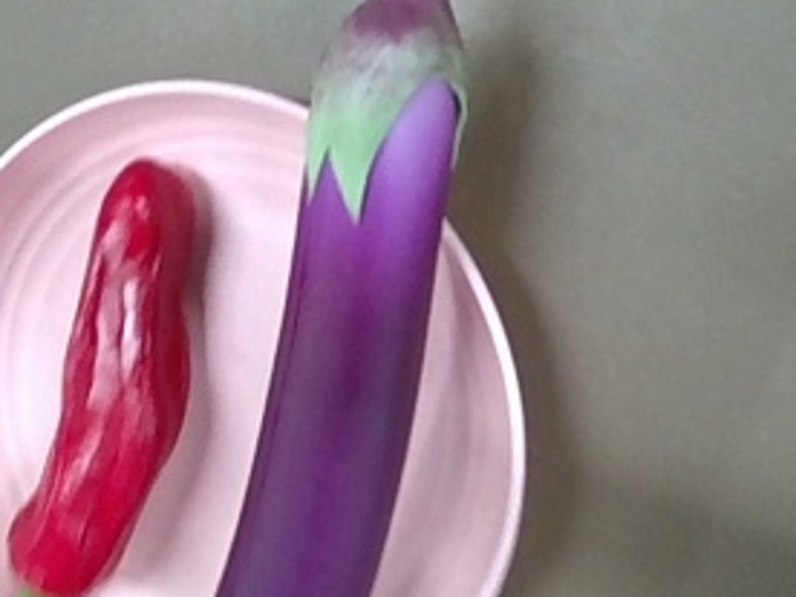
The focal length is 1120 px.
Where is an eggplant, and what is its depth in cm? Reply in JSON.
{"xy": [327, 419], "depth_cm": 26.7}
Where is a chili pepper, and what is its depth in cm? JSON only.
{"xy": [102, 387], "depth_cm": 32.4}
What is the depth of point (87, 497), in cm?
32.8
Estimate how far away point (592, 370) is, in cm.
30.7
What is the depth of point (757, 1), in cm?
28.1
